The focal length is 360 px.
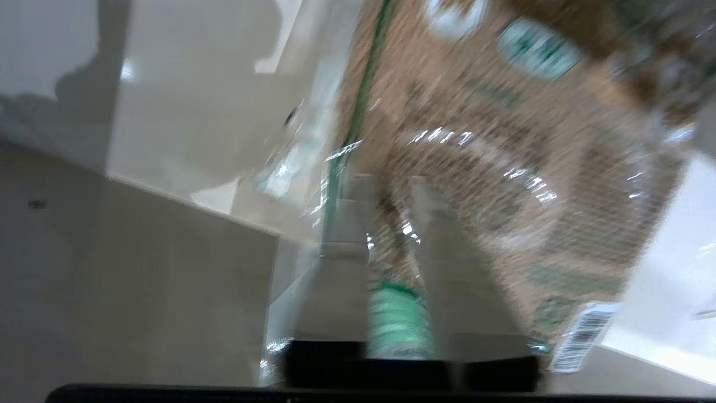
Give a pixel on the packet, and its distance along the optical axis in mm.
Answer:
[503,167], 185 mm

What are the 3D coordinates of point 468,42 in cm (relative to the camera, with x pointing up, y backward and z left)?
(7.7, -17.1, -5.1)

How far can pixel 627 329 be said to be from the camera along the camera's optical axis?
0.39 metres

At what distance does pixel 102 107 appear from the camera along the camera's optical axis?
0.778 feet

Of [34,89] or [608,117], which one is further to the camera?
[34,89]

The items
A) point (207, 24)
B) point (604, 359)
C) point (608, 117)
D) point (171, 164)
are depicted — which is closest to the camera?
point (608, 117)

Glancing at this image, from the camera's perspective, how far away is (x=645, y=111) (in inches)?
7.42

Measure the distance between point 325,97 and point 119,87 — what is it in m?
0.13

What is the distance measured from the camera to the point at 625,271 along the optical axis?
21.3 centimetres

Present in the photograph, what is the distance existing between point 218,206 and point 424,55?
7.38 inches

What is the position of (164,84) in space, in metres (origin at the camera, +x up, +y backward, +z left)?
(0.078, -0.232, 0.124)

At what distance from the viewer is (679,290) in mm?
362

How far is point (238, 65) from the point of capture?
23.0 centimetres

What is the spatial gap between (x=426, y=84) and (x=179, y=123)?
0.17 metres

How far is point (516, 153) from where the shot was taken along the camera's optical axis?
184 millimetres

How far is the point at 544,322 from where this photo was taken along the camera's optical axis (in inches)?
8.38

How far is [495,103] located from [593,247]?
3.92 inches

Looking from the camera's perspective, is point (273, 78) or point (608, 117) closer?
point (608, 117)
